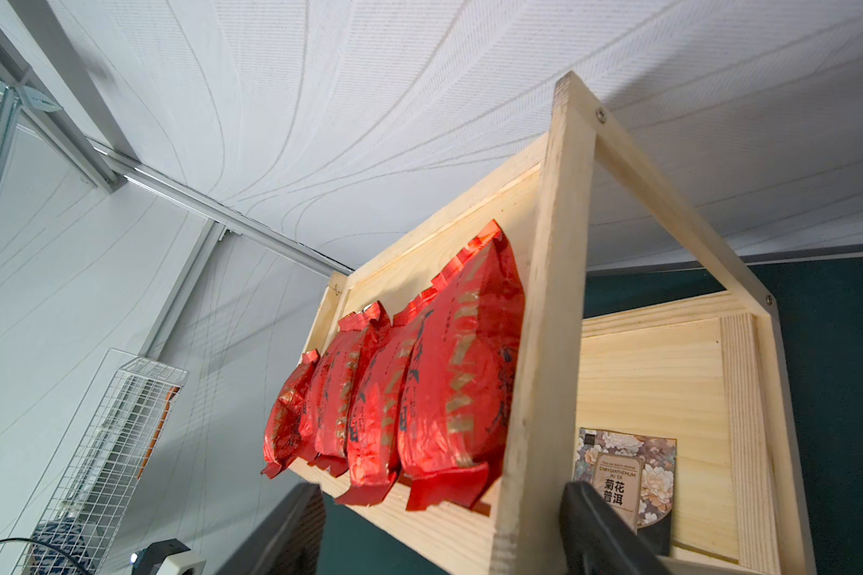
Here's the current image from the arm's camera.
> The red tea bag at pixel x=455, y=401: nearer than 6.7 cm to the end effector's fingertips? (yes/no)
Yes.
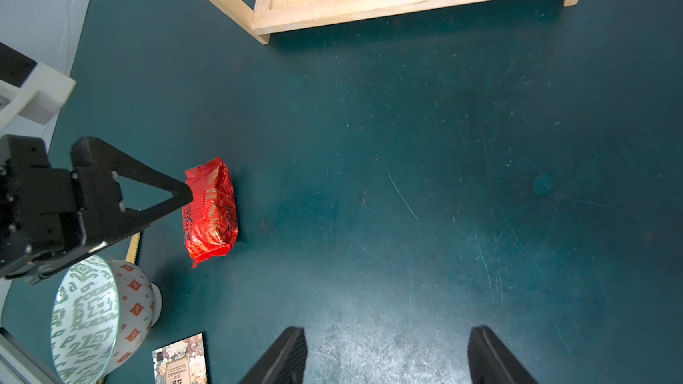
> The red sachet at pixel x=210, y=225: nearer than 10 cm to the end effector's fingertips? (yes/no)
No.
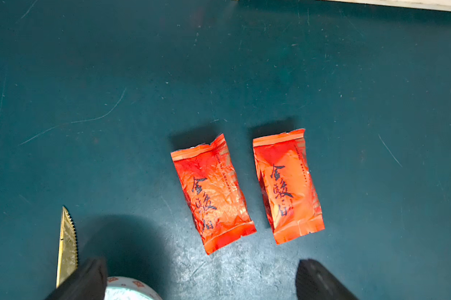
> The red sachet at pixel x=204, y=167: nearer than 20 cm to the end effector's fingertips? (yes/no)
Yes.
